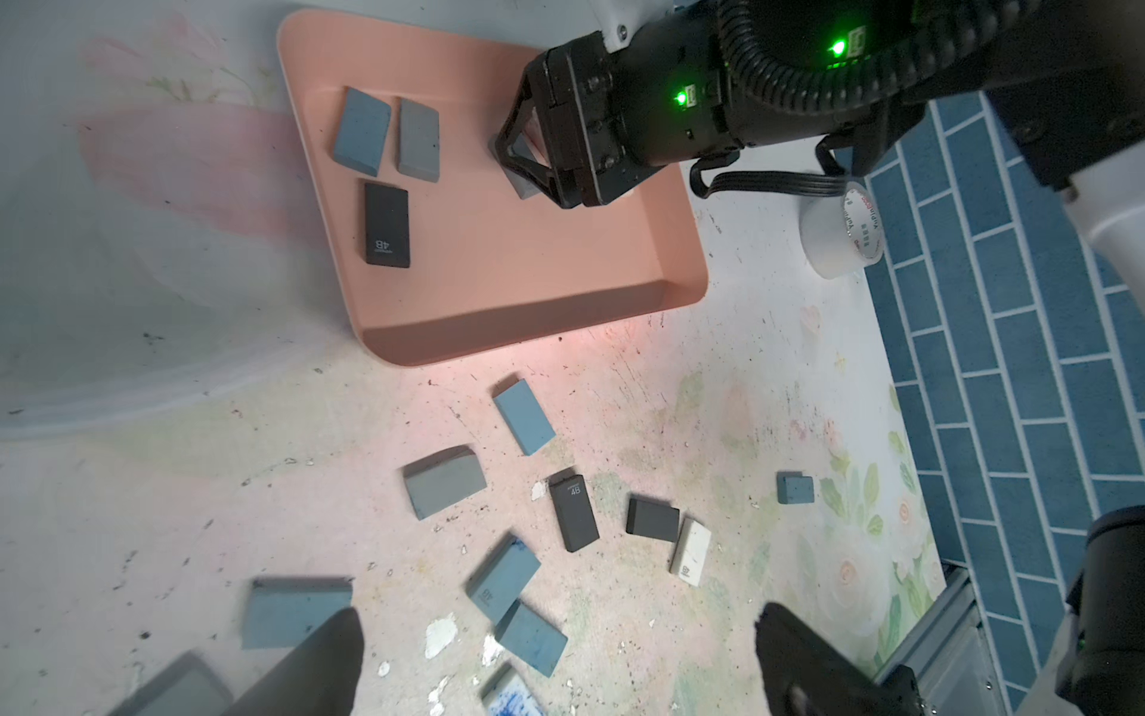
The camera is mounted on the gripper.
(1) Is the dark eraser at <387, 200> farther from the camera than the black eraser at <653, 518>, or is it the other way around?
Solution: The black eraser lies farther out.
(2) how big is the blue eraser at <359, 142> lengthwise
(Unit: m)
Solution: Looks like 0.048 m.
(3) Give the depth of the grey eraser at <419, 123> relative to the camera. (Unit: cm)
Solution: Roughly 26.6 cm from the viewpoint.
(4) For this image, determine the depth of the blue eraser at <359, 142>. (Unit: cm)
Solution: About 24.5 cm from the camera.
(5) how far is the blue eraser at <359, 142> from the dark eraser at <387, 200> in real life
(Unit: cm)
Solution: About 3.5 cm apart.
